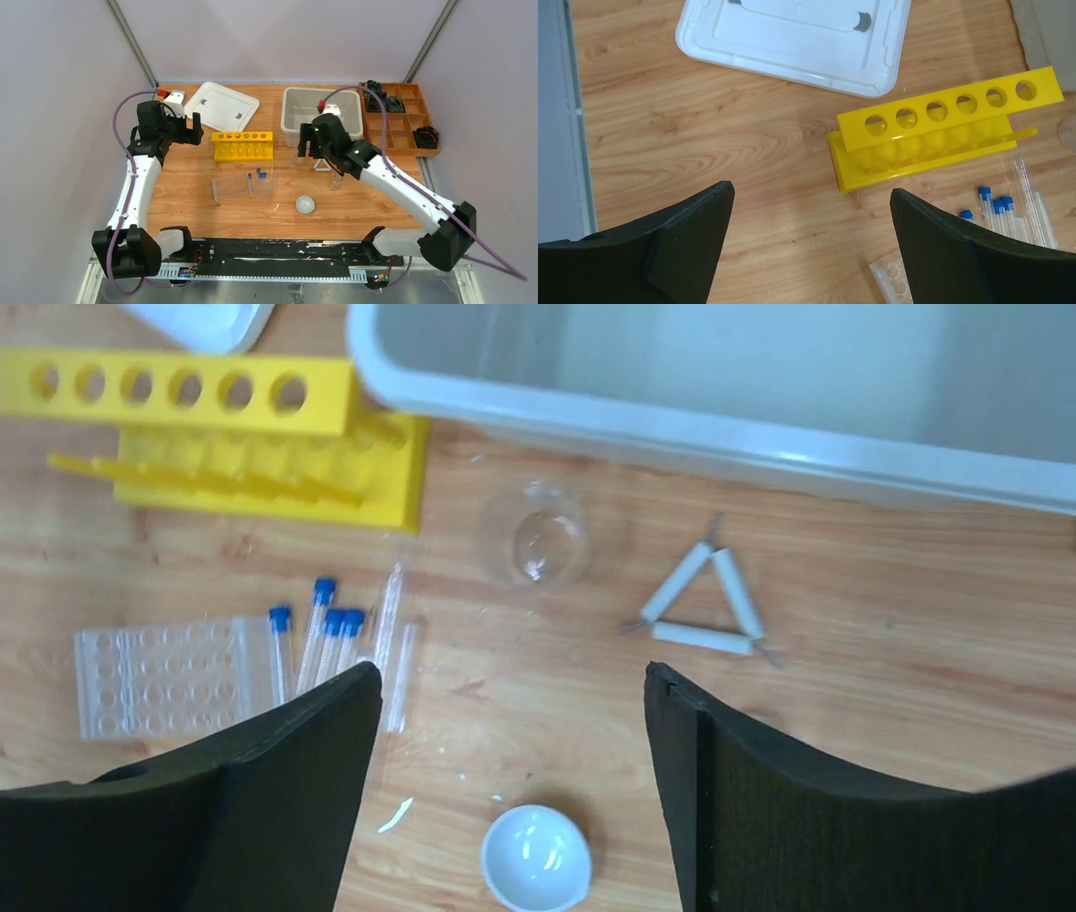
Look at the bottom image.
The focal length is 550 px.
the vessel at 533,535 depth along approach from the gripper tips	17cm
